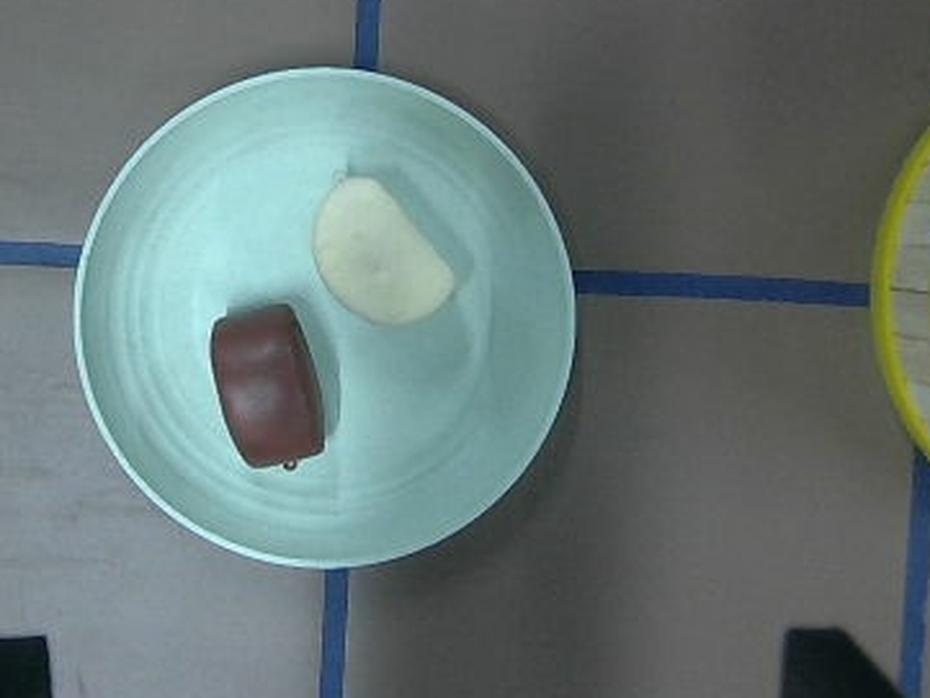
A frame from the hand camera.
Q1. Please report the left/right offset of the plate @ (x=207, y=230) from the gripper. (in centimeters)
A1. left 6

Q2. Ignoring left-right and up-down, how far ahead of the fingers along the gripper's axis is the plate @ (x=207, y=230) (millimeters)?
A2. 343

